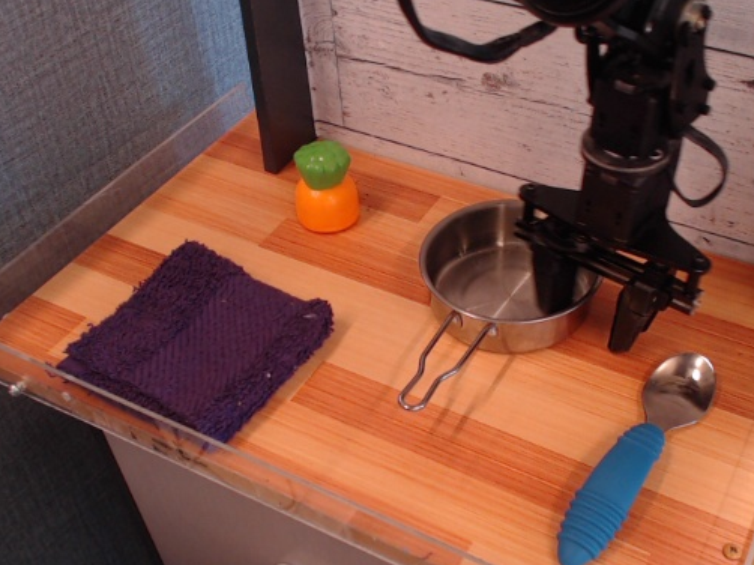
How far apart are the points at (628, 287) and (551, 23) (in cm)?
16.1
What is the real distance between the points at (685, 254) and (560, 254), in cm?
6.3
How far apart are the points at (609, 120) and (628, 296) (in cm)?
8.9
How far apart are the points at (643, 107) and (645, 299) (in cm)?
9.7
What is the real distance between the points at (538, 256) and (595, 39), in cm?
17.2
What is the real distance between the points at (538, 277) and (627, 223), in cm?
6.7
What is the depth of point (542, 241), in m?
0.461
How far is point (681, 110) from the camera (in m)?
0.387
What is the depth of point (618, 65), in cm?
39.8
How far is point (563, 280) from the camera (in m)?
0.486
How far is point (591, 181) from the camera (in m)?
0.423
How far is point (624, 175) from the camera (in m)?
0.402
